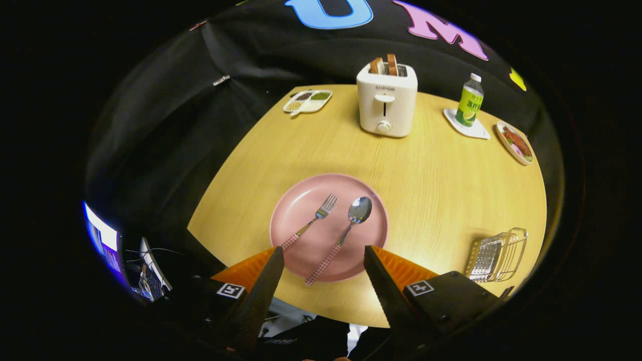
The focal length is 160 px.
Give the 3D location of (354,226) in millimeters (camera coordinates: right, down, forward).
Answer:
(47, 72, 250)

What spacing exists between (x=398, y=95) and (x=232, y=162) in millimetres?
445

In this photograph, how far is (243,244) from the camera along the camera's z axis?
27.2 centimetres

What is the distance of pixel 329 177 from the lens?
291mm

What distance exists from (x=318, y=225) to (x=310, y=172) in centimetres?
13.0

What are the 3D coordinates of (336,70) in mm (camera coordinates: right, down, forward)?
(48, -567, 525)

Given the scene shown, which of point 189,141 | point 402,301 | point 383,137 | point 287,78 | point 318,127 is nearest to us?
point 402,301

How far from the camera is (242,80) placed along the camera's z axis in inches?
24.54

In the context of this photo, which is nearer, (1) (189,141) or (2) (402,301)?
(2) (402,301)

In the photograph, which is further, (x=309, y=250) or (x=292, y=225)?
(x=292, y=225)

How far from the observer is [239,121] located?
78.4cm

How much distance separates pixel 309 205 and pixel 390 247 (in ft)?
0.52

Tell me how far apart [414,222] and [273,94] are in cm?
93.9

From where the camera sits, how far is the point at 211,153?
68.7 centimetres

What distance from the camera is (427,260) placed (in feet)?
0.64

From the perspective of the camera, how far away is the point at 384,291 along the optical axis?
0.08 metres

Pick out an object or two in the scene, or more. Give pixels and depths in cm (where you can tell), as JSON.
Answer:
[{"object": "wire cutlery holder", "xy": [497, 253]}, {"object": "toaster", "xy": [387, 101], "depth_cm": 24.4}, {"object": "fork", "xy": [312, 222], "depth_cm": 26.6}, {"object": "pink plate", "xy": [301, 200], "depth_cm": 29.0}, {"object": "wooden table", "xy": [441, 175], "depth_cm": 27.1}]

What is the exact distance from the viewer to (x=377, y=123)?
319 mm
